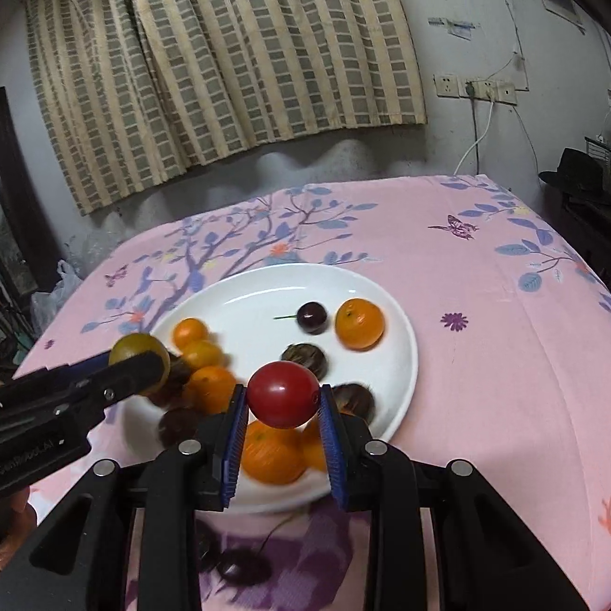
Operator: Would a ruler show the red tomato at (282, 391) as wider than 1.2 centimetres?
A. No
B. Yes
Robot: B
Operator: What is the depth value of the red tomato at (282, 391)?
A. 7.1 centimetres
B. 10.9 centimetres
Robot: B
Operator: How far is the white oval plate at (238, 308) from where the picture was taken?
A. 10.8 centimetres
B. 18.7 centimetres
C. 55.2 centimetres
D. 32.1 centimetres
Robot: D
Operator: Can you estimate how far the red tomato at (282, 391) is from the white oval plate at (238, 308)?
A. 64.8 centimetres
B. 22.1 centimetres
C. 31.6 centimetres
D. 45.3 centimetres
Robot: B
